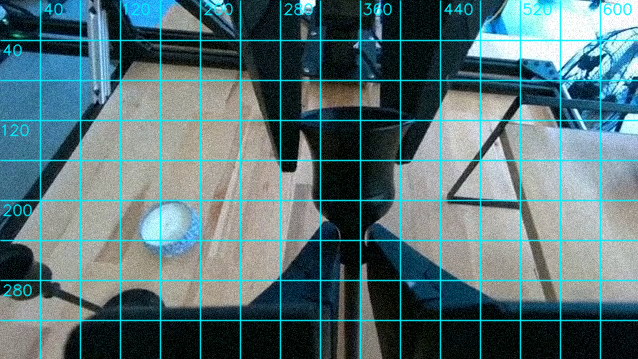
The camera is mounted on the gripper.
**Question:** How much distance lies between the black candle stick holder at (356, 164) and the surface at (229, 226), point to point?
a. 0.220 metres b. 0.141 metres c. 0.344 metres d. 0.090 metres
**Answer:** c

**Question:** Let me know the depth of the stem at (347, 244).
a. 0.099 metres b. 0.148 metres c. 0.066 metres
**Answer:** a

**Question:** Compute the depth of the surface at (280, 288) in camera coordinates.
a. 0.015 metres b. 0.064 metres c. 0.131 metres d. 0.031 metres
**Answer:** b

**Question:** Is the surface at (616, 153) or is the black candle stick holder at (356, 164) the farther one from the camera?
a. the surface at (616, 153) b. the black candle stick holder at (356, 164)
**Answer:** a

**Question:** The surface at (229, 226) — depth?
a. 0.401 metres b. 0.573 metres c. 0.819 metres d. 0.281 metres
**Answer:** a

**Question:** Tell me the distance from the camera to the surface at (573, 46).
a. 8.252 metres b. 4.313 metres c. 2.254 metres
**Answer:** c

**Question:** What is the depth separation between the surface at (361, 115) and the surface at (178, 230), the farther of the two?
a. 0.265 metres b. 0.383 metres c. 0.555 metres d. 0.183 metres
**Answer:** a

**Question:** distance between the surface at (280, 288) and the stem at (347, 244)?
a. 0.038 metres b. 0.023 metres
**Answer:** a

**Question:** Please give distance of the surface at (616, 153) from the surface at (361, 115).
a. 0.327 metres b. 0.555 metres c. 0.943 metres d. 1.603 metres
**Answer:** a

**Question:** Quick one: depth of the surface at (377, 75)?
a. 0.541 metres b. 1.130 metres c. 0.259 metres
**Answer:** a

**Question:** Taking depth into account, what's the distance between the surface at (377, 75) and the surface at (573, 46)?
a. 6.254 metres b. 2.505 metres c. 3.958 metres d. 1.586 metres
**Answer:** b

